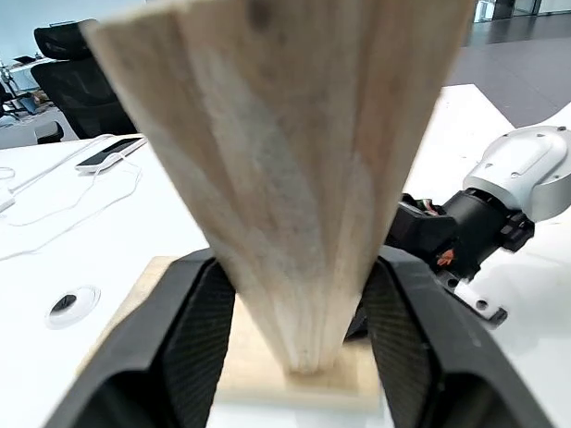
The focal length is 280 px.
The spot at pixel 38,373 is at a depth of 8.5 inches.
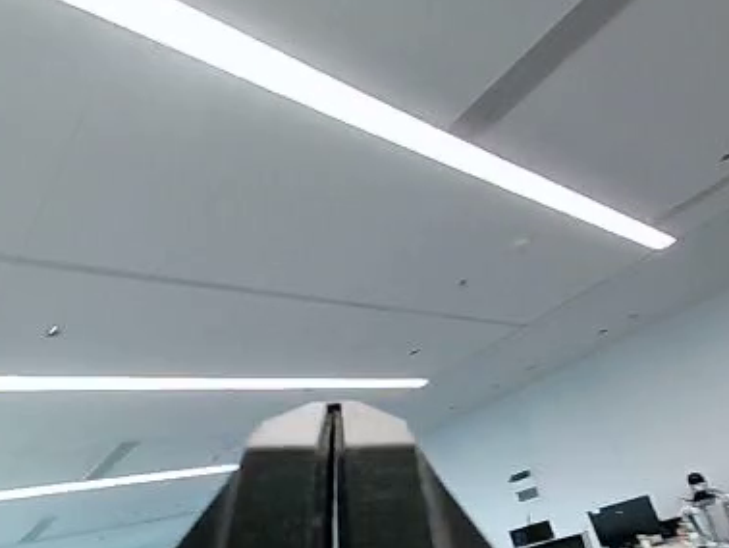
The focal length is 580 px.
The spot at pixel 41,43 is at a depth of 61.7 inches.
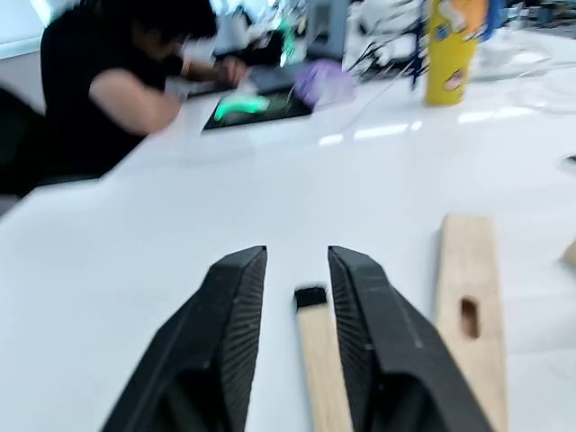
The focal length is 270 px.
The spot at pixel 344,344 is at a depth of 3.1 inches.
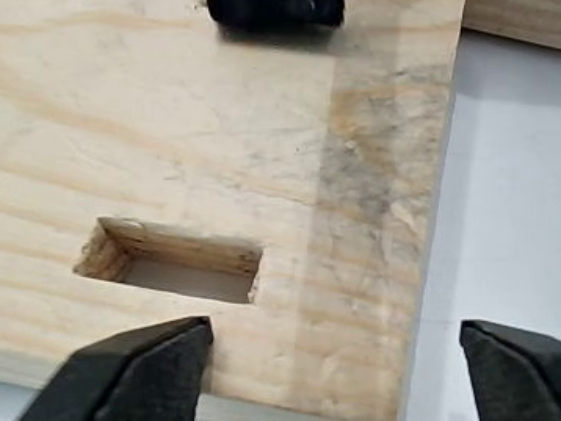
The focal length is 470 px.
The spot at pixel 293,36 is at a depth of 5.9 inches.
